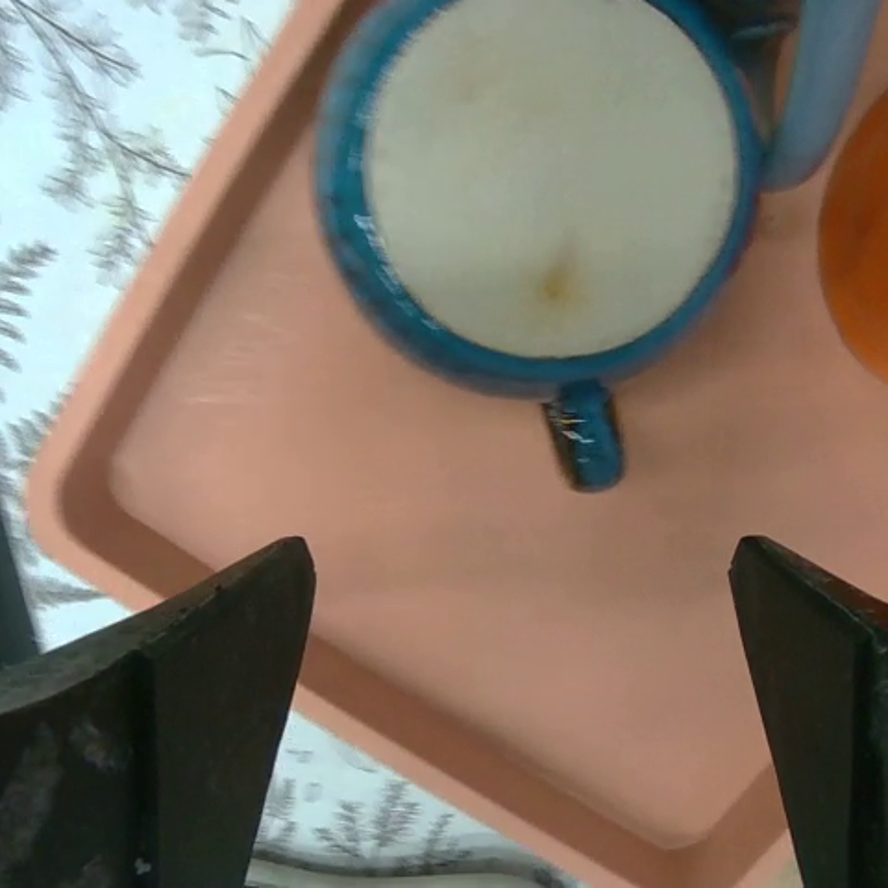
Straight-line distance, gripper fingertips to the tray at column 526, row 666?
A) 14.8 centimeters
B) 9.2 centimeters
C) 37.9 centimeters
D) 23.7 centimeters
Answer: B) 9.2 centimeters
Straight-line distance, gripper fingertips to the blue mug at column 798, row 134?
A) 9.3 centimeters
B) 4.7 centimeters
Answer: A) 9.3 centimeters
